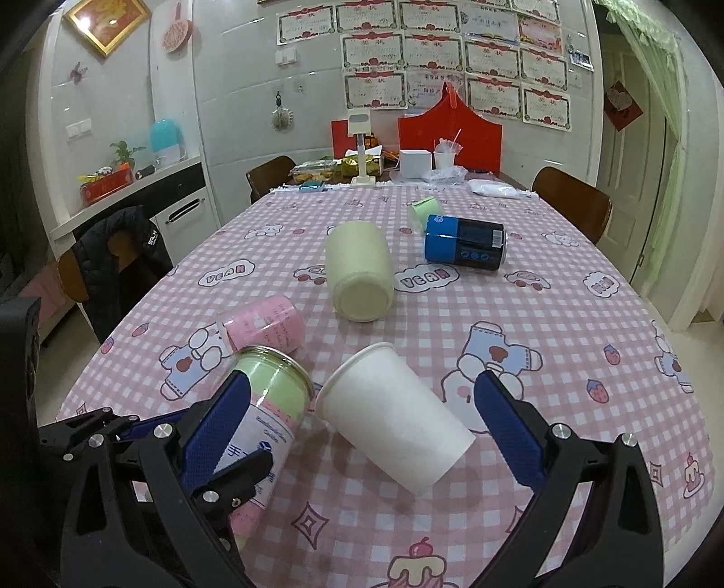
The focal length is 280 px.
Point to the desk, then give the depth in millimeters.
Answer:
(566,325), 267 millimeters

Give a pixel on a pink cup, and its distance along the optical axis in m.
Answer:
(266, 321), 0.230 m

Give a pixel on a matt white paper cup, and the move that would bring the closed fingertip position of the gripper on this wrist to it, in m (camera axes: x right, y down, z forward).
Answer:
(393, 425), offset (0.018, 0.038, 0.017)

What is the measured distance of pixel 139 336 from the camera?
0.30 m

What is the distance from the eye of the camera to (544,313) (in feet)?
0.95

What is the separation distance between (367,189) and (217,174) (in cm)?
109.7

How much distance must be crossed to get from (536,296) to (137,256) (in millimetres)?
1204

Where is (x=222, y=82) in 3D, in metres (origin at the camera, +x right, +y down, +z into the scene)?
(-0.721, -1.107, 1.009)

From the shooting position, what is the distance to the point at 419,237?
18.49 inches

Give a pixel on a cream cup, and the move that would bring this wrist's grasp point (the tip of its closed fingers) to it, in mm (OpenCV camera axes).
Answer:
(359, 272), offset (-3, -58, 136)

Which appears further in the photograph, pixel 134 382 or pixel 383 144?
pixel 383 144

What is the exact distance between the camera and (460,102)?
0.82 m

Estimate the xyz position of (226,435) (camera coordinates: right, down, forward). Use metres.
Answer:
(-0.050, 0.052, 0.086)

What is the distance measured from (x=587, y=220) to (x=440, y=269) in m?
0.61

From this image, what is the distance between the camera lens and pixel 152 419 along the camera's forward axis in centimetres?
13.3

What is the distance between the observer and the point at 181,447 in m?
0.06

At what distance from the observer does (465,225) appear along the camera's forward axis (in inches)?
13.78

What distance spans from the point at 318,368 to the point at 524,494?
211 mm

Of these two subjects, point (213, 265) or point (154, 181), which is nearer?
point (213, 265)

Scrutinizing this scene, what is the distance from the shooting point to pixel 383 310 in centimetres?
28.6

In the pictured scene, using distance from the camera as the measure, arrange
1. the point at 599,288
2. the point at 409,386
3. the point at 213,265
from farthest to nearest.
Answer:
the point at 213,265
the point at 599,288
the point at 409,386

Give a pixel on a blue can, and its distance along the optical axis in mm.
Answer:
(464,242), 349 mm
